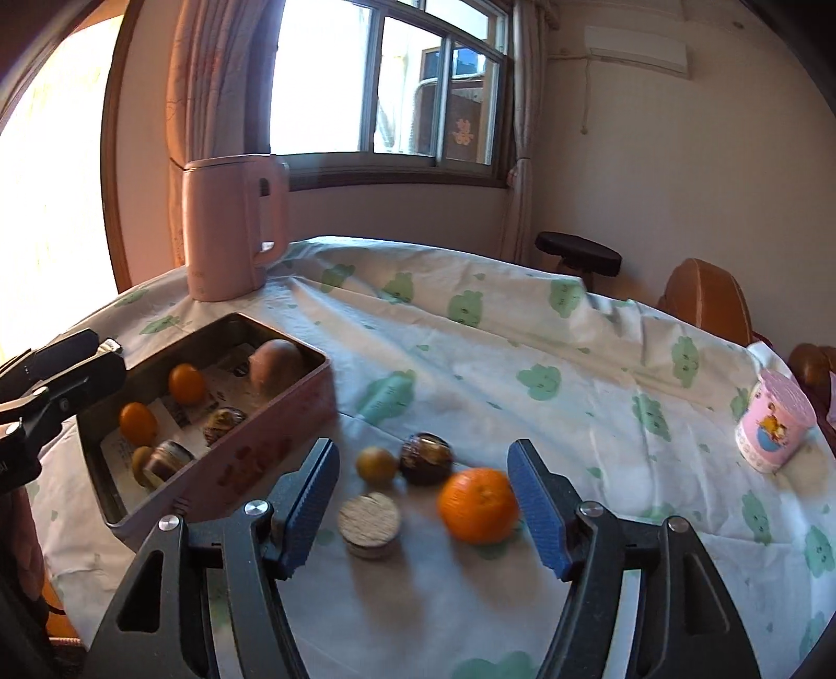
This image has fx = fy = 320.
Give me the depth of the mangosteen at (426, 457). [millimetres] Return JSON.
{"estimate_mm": 193}
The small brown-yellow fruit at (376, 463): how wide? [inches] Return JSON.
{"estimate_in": 1.0}
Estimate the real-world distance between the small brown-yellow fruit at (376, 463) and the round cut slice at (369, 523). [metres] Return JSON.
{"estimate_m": 0.045}
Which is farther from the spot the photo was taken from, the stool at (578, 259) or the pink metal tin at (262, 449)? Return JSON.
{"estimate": "stool"}
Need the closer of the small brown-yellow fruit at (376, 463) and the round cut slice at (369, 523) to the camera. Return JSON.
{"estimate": "round cut slice"}
